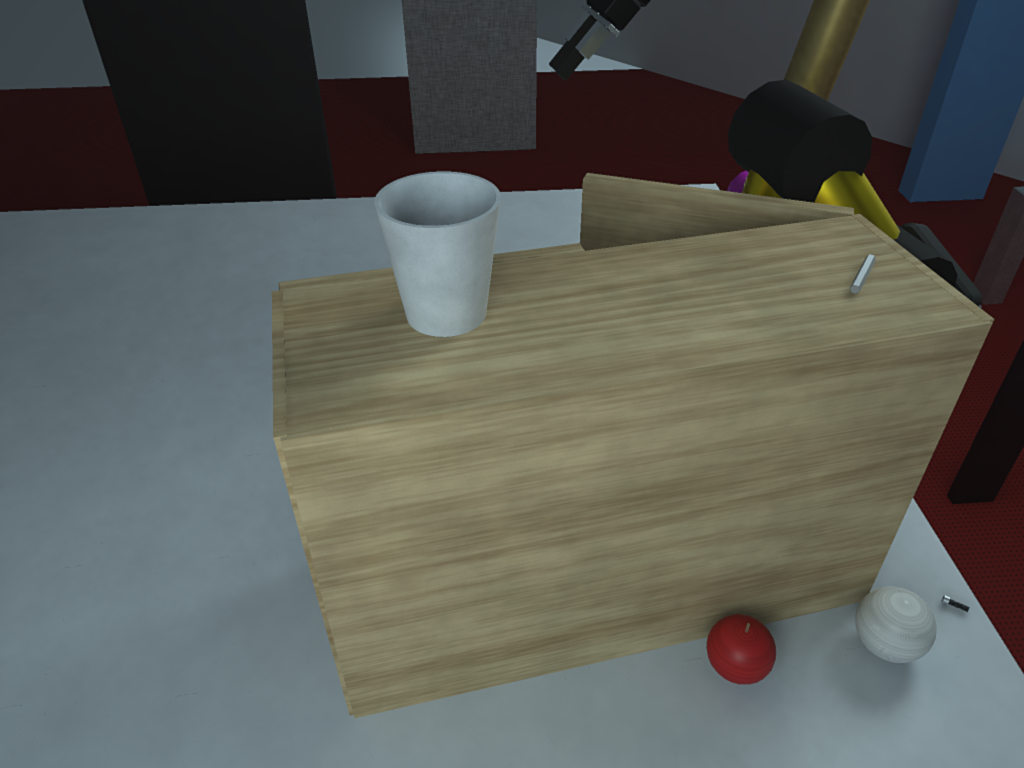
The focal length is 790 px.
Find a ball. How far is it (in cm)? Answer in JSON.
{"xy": [895, 624], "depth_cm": 68.7}
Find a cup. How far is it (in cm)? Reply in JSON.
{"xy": [442, 254], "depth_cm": 50.6}
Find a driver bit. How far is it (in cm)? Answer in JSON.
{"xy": [862, 274], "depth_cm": 60.6}
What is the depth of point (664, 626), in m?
0.715
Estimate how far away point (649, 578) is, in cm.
66.2
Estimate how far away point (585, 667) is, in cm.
72.2
